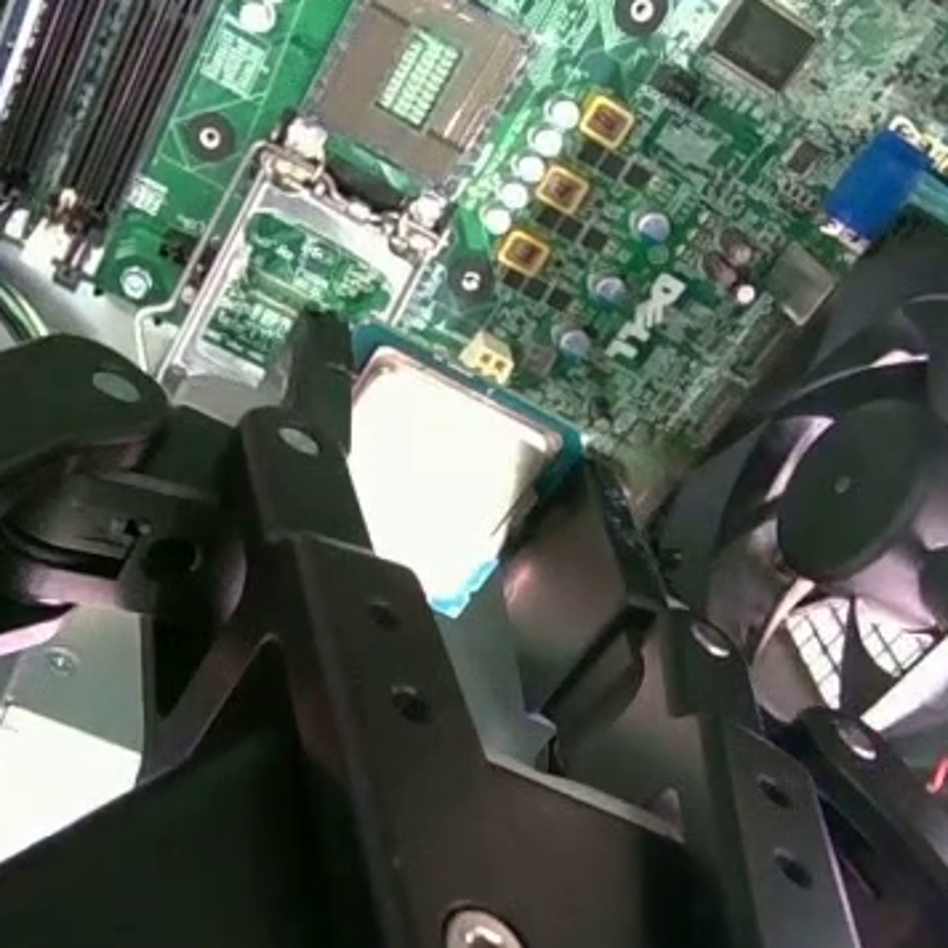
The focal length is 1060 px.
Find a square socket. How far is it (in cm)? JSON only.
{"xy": [438, 67], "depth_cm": 24.9}
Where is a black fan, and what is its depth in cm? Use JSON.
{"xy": [904, 493], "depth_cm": 18.3}
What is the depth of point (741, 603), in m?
0.23
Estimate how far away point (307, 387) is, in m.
0.13
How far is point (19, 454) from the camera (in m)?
0.09
